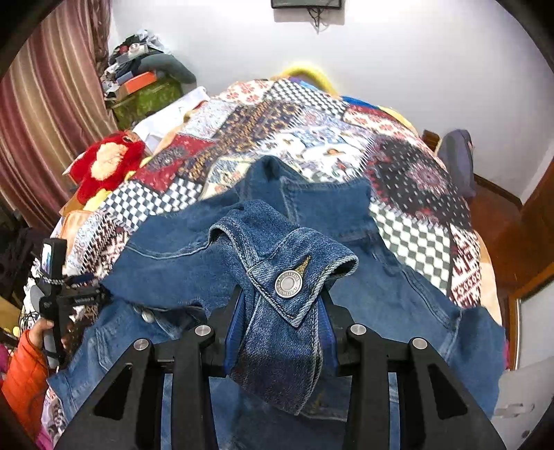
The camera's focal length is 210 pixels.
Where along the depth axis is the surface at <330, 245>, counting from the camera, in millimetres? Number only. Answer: 113
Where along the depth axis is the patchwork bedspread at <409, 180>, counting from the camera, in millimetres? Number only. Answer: 345
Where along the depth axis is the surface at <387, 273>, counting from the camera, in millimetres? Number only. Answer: 240
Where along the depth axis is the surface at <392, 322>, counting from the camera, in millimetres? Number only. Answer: 209
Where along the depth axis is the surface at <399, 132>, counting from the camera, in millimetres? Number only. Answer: 458
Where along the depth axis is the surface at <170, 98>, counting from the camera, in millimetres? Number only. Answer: 1268
